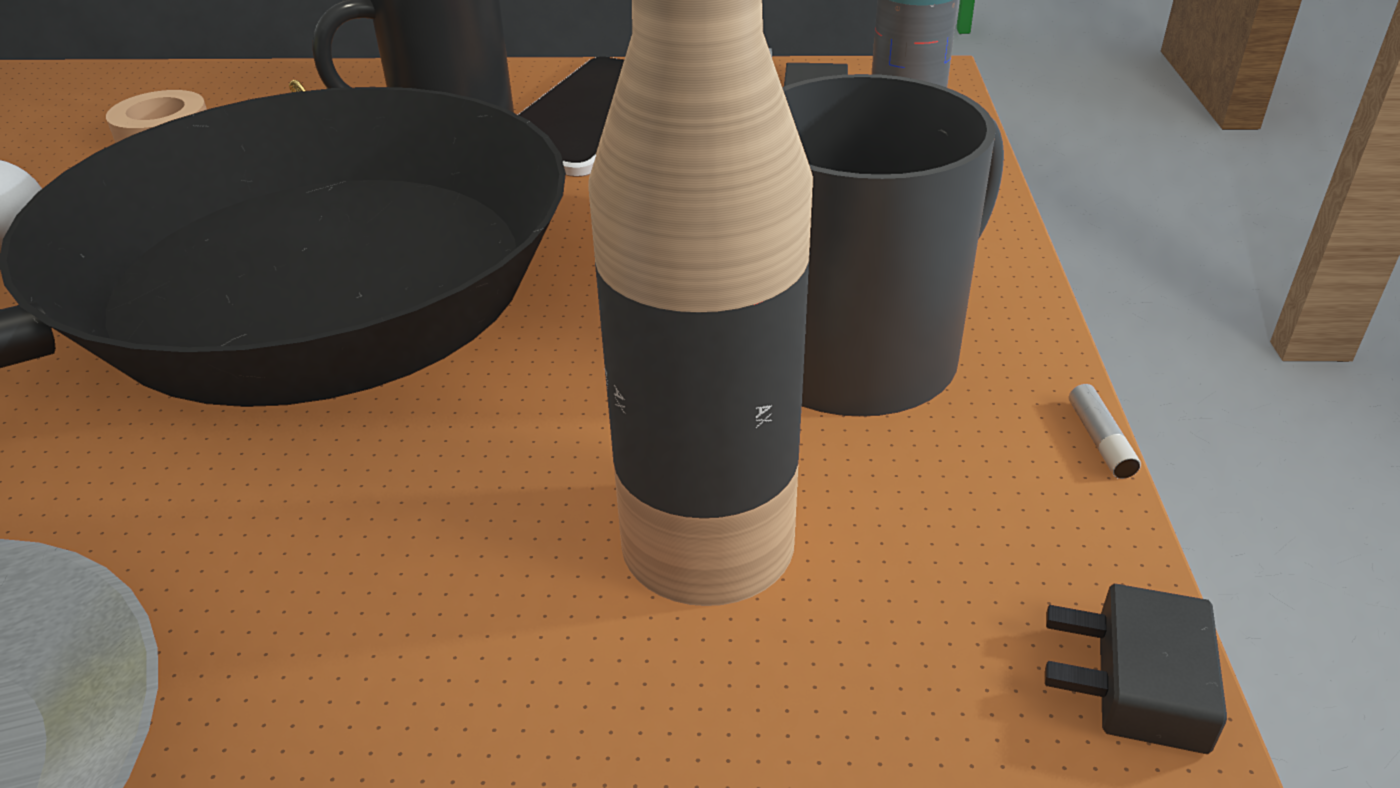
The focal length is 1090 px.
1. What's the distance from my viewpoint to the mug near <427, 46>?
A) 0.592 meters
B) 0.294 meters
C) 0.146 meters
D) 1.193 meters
A)
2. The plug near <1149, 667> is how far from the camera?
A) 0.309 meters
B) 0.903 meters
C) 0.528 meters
A)
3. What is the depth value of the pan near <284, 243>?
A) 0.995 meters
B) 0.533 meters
B)
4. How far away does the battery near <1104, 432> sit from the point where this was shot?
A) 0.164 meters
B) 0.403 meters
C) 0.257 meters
B)
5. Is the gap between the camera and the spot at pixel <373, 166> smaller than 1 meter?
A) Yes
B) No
A)
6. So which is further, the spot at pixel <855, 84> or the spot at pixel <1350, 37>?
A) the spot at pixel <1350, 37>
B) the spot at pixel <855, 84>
A)
